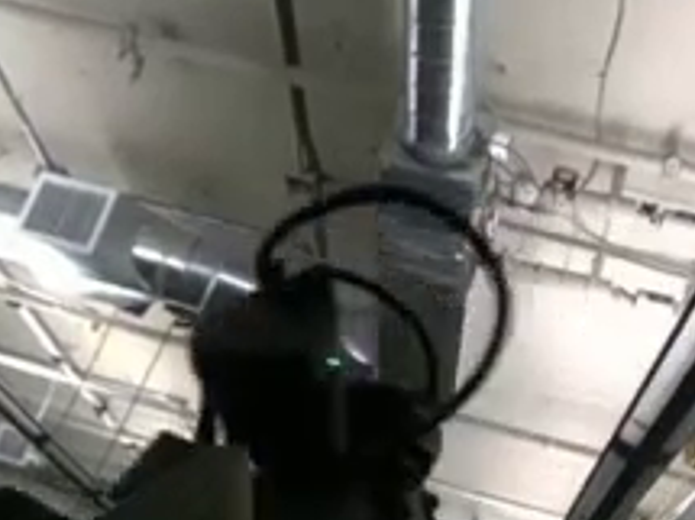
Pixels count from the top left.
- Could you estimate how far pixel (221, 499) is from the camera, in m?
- 0.09 metres.
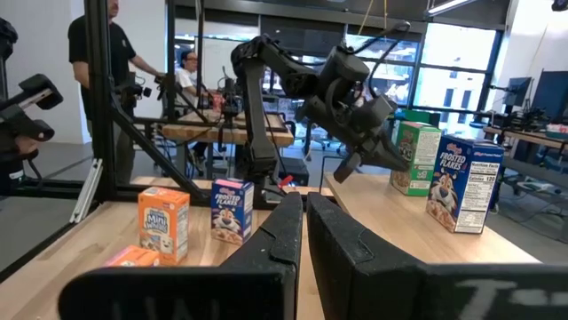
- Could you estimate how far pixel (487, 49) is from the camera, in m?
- 4.51 metres.
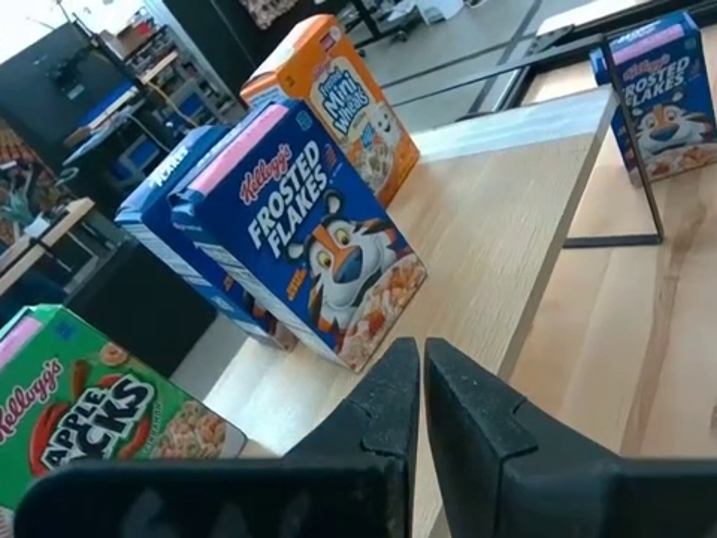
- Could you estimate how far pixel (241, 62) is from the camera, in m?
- 4.91 metres.
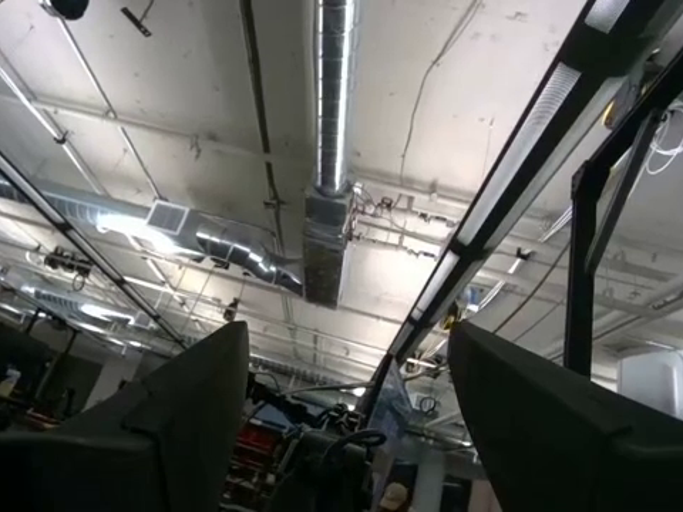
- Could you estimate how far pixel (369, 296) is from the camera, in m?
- 4.38 metres.
